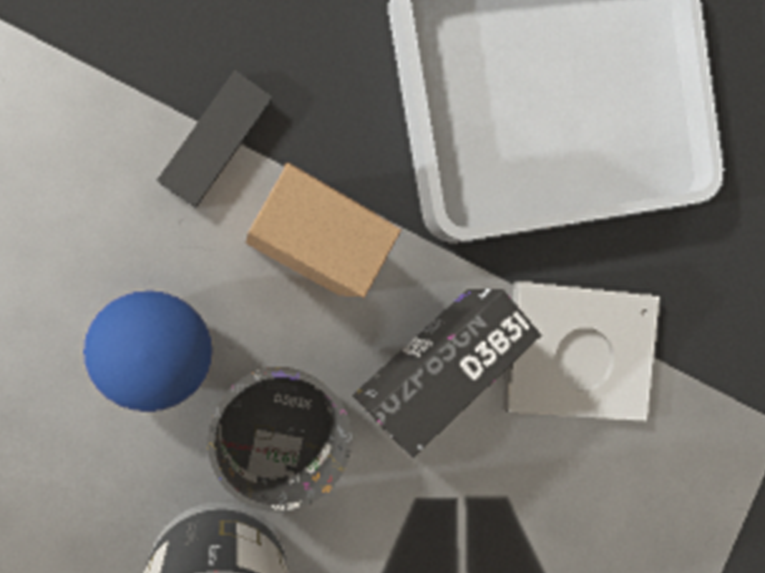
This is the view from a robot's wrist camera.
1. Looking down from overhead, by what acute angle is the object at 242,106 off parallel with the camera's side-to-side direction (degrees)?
56
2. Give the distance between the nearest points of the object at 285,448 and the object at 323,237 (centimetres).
4
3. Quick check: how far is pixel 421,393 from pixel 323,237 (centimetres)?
9
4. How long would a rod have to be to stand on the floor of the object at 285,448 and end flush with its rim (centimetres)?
5
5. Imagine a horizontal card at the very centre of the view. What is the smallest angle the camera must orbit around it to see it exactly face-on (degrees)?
10
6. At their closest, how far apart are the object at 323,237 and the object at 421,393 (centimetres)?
4
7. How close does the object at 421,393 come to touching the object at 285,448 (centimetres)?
1
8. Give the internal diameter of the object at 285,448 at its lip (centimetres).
6
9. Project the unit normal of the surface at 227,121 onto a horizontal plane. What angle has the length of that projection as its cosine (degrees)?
90
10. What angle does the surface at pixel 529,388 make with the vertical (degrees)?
90
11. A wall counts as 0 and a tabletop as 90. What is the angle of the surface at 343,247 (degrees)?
90
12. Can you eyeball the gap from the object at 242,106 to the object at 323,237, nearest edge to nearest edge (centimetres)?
3
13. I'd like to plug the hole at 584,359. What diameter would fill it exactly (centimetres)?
4
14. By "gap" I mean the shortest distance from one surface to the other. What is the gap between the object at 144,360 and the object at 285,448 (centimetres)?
1
